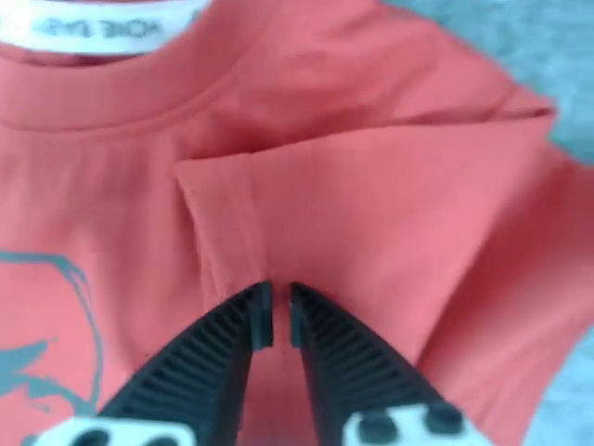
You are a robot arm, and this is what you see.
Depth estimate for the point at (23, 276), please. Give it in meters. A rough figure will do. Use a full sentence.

The range from the camera to the point at (23, 276) is 0.13 m.

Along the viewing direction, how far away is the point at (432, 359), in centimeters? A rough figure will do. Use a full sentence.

The point at (432, 359) lies at roughly 13 cm from the camera.

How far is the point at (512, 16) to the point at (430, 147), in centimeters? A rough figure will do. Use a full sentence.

The estimated distance from the point at (430, 147) to the point at (512, 16) is 4 cm.

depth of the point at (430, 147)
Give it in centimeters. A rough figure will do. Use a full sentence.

From where the picture was taken, the point at (430, 147) is about 11 cm away.

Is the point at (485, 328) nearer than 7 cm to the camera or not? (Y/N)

N

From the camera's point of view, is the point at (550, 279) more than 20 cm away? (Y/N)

N

